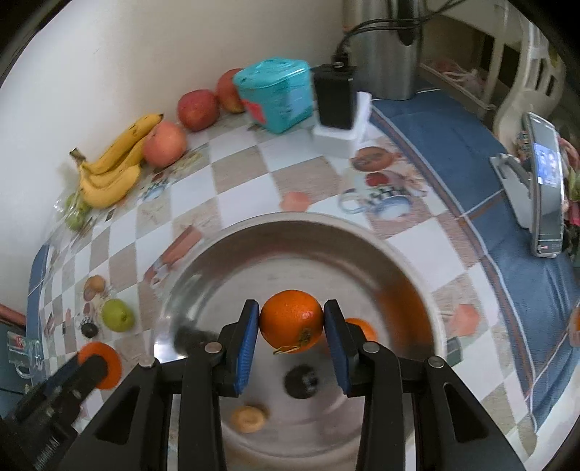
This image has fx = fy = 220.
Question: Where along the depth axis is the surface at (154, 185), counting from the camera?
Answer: Roughly 28.4 cm from the viewpoint.

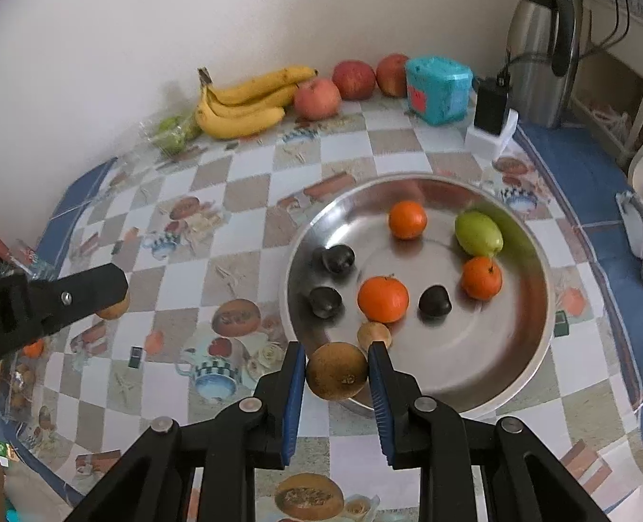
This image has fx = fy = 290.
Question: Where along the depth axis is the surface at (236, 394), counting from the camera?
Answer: Roughly 22.8 cm from the viewpoint.

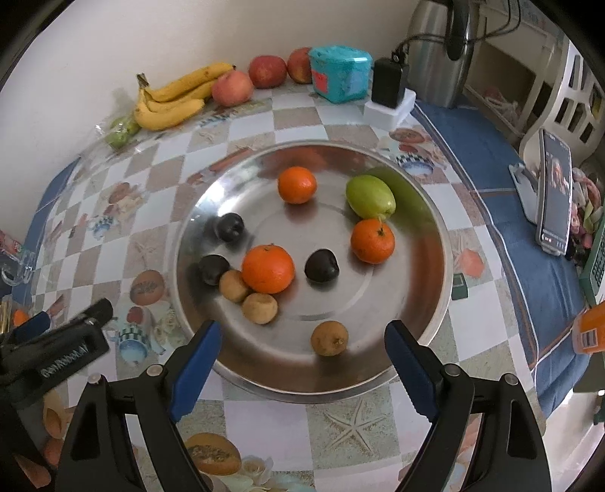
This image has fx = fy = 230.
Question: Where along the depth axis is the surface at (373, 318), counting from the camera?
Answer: Roughly 17.5 cm from the viewpoint.

